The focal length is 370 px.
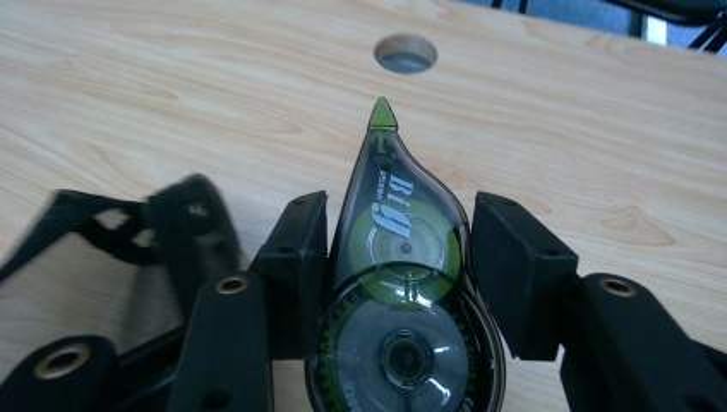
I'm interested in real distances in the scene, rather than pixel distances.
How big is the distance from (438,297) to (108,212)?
161 mm

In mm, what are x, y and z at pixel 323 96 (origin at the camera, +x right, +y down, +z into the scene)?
(-28, -78, 266)

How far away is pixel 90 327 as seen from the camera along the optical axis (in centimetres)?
18.3

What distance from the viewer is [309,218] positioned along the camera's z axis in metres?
0.086

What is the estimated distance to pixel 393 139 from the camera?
0.318 feet

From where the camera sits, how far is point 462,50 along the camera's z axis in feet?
0.961

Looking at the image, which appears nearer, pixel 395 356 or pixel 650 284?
pixel 395 356

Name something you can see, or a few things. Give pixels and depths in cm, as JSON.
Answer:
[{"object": "correction-tape dispenser", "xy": [398, 284], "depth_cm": 8.2}, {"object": "table", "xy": [174, 88], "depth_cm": 27.1}]

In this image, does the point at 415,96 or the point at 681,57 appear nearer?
the point at 415,96

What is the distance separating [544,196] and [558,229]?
2.2cm

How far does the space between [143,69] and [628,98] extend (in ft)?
1.178

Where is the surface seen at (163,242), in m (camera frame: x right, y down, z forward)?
(-0.075, 0.014, 0.140)

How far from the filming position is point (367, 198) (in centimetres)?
9.1

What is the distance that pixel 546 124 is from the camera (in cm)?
25.2

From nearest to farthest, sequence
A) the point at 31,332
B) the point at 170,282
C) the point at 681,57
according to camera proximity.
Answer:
the point at 170,282
the point at 31,332
the point at 681,57

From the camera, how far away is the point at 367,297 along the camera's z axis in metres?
0.081

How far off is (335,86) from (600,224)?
0.194m

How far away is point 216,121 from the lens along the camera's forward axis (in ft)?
0.833
